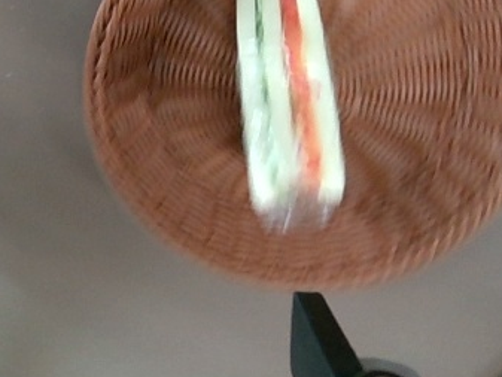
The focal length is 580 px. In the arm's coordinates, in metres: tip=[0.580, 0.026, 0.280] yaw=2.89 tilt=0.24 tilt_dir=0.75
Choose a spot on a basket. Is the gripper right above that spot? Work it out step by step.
Basket: pixel (441, 43)
Going straight down, the gripper lands at: (197, 56)
Gap right in the picture ≈ 0.164 m
Gap up in the picture ≈ 0.011 m
Picture right, in the arm's axes = (cos(yaw), sin(yaw)) = (cos(2.89), sin(2.89)) = (-0.969, 0.249)
Picture up, in the arm's axes = (-sin(yaw), cos(yaw)) = (-0.249, -0.969)
Move = gap right * picture right + gap up * picture up = 0.164 * (-0.969, 0.249) + 0.011 * (-0.249, -0.969) = (-0.162, 0.030) m
Goal = tip + move = (0.580, 0.026) + (-0.162, 0.030) = (0.418, 0.056) m
Distance to move = sqrt((-0.162)^2 + 0.030^2) = 0.165 m
Lined up (within 0.02 m)? 0.165 >= 0.02, so no
